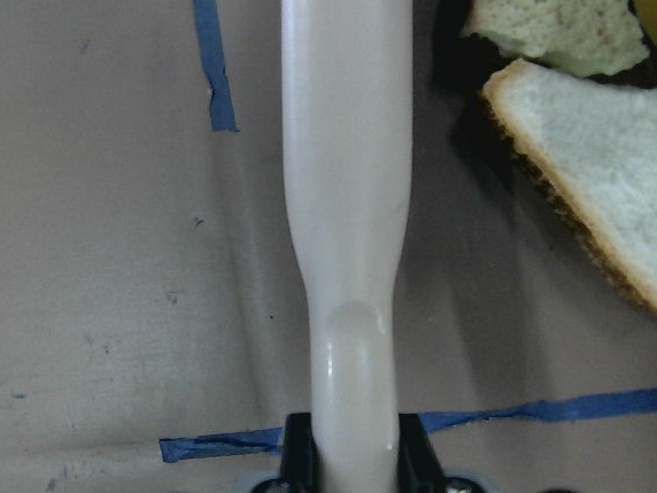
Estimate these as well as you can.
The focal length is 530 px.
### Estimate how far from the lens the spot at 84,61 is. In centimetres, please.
23.4 cm or so.

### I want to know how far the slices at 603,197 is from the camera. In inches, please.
The slices at 603,197 sits about 7.7 in away.

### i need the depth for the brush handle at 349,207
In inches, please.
Estimated at 5.5 in.

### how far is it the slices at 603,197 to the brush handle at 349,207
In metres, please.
I'd say 0.110 m.

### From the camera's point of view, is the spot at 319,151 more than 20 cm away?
No

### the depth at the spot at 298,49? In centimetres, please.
Its depth is about 14.5 cm.

